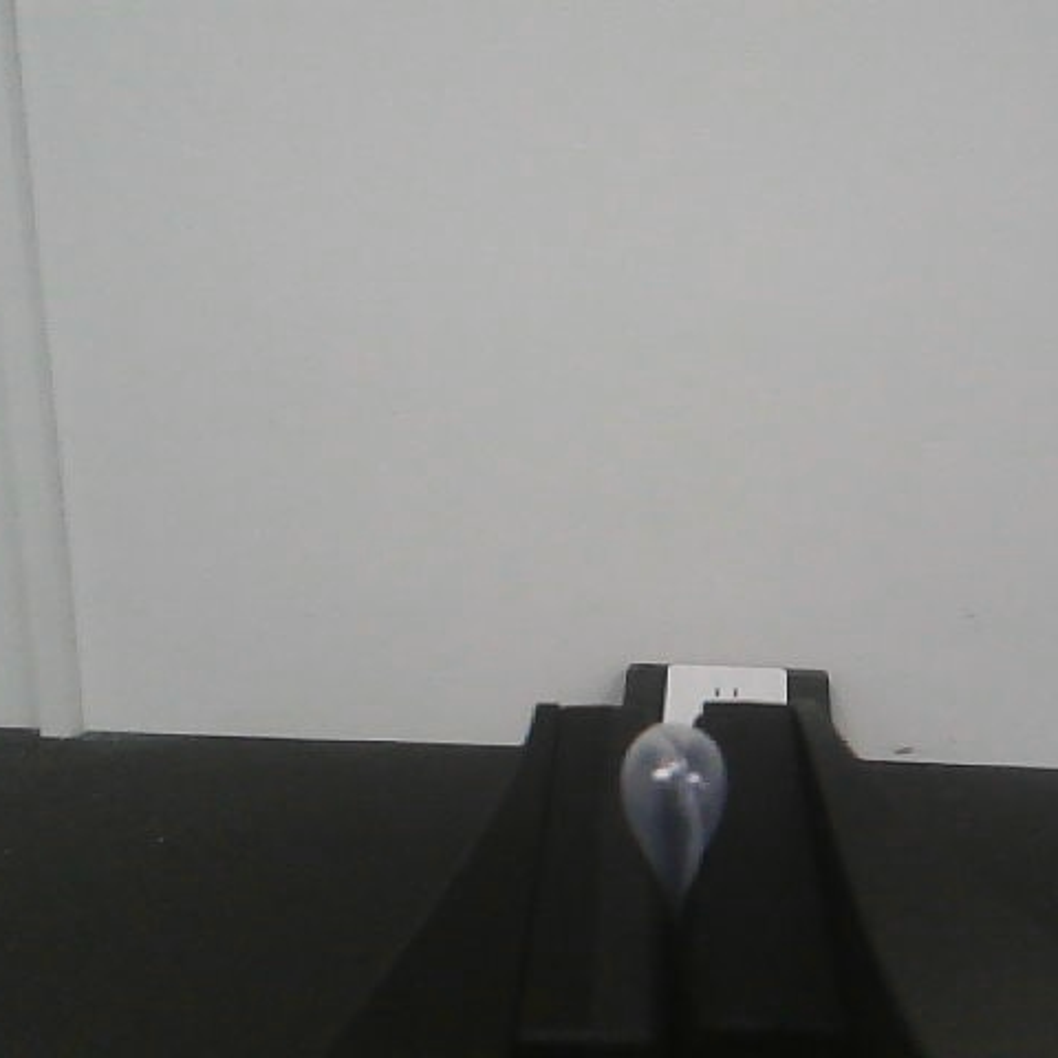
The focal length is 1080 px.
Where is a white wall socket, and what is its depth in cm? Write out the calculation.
Location: (691, 684)
Edges: (666, 695), (785, 695)
Size in the image = 785 - 666 = 119 px
Physical size ≈ 8.5 cm
Depth = focal length * physical size / size in the image = 1080 * 8.5 / 119 = 77.1 cm
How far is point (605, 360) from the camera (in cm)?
77.0
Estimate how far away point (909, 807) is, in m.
0.751
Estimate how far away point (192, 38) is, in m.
0.753
